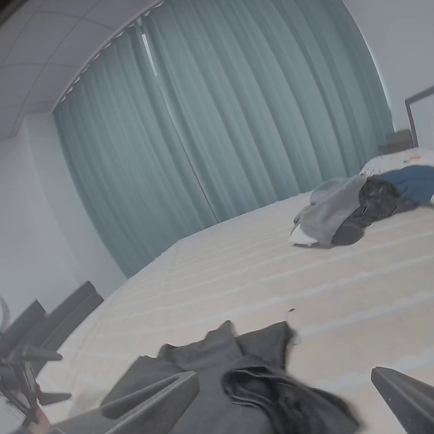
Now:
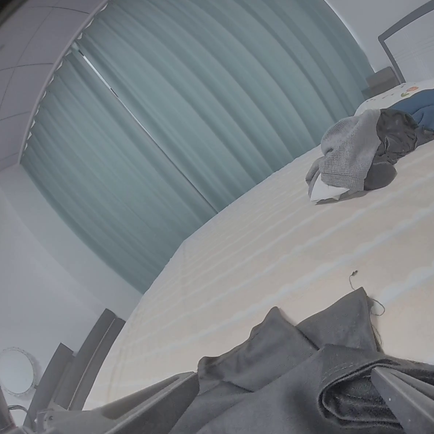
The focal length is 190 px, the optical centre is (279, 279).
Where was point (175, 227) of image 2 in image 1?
[175, 224]
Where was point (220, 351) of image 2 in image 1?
[180, 343]
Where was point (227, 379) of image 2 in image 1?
[179, 364]
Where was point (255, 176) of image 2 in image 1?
[259, 198]
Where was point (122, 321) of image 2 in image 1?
[101, 297]
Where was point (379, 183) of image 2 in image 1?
[345, 241]
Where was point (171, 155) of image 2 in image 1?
[190, 157]
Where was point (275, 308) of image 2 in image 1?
[228, 321]
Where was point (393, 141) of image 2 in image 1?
[371, 207]
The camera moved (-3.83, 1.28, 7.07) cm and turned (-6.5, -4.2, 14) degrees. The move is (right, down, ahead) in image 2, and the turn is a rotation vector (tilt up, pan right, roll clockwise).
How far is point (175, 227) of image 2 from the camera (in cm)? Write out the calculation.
Match in image 1: (175, 224)
Lens distortion: too large to triangulate
Estimated depth ≈ 163.1 cm
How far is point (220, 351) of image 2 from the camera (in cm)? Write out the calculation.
Match in image 1: (180, 343)
Lens distortion: too large to triangulate
Estimated depth ≈ 24.6 cm
